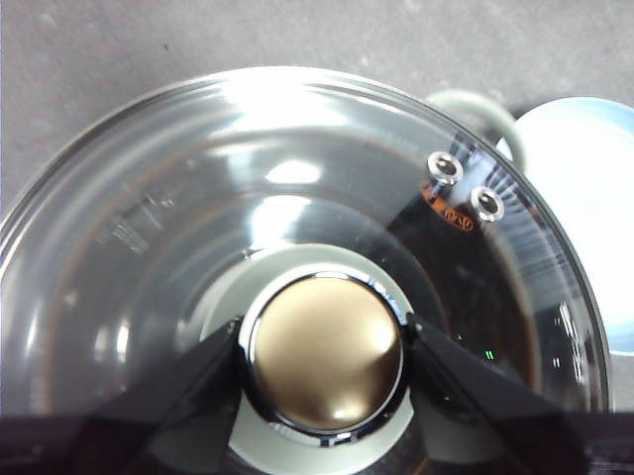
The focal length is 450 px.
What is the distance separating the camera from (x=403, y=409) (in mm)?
123

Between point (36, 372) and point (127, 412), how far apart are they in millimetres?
92

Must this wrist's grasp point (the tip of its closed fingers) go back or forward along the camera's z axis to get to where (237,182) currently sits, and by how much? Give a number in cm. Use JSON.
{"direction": "forward", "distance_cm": 4.2}

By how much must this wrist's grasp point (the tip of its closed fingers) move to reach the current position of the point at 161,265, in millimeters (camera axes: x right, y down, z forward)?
(-61, -16, 37)

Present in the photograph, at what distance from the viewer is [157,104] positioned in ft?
0.54

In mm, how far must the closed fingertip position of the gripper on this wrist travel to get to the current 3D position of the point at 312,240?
53

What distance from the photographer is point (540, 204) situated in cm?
17.4

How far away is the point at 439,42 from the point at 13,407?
39.0 centimetres

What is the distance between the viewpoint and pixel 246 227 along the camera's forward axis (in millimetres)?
177

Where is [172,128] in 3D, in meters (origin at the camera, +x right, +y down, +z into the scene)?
(-0.055, -0.040, 0.165)

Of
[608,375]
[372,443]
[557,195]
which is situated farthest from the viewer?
[557,195]

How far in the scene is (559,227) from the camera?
17.2cm

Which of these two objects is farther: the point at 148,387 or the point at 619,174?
the point at 619,174

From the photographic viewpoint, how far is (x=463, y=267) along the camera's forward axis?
17.9cm

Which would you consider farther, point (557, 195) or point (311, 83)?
point (557, 195)

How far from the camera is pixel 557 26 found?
415 millimetres

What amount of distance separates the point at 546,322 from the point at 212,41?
0.32m

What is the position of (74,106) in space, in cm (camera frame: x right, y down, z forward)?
(-18.3, -9.7, 33.1)

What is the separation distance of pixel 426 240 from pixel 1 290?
15.0cm

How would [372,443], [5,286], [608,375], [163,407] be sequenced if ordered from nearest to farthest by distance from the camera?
[163,407] → [372,443] → [5,286] → [608,375]

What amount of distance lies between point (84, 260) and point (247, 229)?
0.06 metres

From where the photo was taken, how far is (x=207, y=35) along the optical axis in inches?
14.23

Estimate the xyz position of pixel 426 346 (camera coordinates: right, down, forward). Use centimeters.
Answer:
(2.4, 2.6, 10.6)

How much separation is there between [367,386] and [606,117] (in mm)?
382

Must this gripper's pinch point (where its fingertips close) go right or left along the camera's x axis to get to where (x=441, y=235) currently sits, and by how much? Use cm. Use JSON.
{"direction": "right", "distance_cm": 4.7}

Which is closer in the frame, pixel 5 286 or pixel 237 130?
pixel 5 286

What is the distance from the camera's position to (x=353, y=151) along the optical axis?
7.03 inches
